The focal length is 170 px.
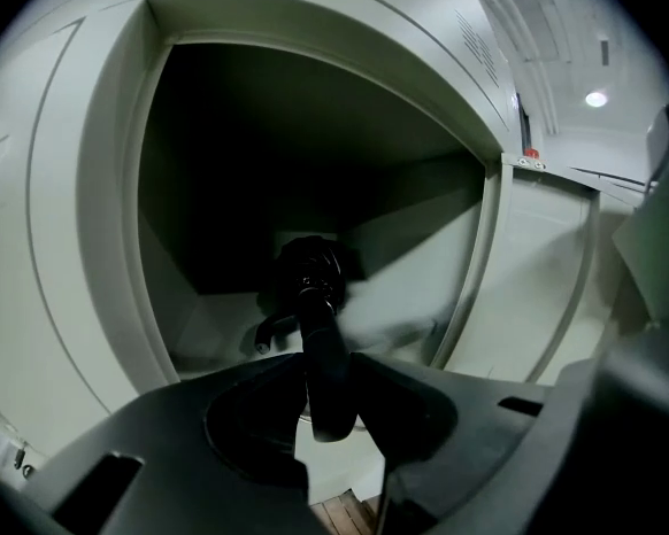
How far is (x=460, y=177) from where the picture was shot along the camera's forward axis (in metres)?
0.188

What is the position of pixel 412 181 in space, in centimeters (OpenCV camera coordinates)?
(13.2, -14.5, 26.5)

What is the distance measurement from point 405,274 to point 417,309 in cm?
6.3

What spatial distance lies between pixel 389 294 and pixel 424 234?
0.423ft

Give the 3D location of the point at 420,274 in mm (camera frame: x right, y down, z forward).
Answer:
(136, 12, 261)

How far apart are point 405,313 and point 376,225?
18.7 cm

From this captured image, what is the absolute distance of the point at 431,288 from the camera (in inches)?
9.46

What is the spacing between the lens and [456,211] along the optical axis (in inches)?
7.82

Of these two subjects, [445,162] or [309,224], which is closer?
[445,162]

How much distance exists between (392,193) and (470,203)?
155 millimetres

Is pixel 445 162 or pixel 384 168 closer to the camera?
pixel 445 162

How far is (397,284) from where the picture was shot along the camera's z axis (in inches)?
12.00

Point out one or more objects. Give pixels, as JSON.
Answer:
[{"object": "black folded umbrella", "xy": [307, 277]}]

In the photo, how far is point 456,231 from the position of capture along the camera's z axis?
0.200 metres

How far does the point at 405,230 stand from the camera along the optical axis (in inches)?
11.29

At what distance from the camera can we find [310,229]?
0.470m

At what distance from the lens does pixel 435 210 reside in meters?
0.231

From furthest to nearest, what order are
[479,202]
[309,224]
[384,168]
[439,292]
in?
[309,224] > [384,168] > [439,292] > [479,202]
